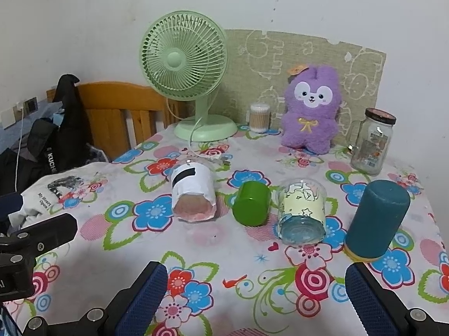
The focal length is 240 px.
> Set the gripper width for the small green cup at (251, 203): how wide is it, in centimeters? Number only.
5.0
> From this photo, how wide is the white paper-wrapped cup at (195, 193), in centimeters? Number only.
5.9
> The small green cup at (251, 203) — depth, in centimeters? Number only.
32.2
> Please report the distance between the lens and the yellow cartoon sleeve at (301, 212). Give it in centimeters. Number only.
28.8
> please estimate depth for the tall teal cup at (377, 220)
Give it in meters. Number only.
0.259
